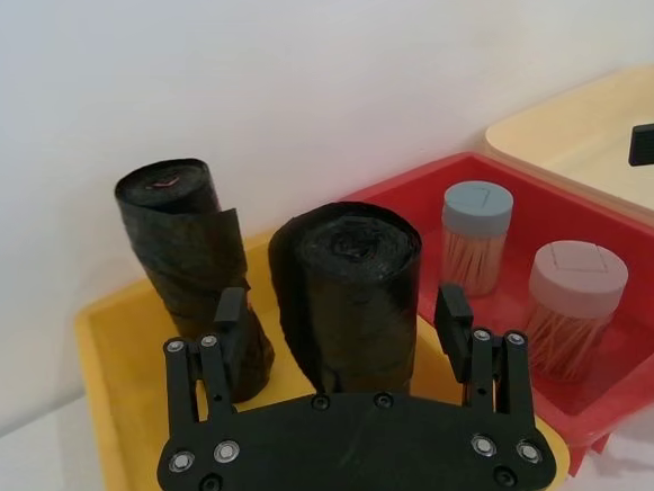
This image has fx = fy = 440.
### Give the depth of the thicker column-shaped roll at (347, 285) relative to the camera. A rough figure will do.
About 145 mm.

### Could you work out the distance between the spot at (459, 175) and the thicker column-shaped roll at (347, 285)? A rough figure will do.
About 314 mm.

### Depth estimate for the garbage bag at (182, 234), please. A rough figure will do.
About 207 mm.

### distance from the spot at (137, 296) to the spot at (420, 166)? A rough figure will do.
About 272 mm.

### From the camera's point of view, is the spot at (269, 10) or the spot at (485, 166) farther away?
The spot at (485, 166).

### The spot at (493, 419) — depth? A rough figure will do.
About 111 mm.

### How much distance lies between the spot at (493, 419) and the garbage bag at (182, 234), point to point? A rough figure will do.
About 154 mm.

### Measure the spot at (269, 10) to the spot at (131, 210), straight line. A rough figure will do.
About 160 mm.

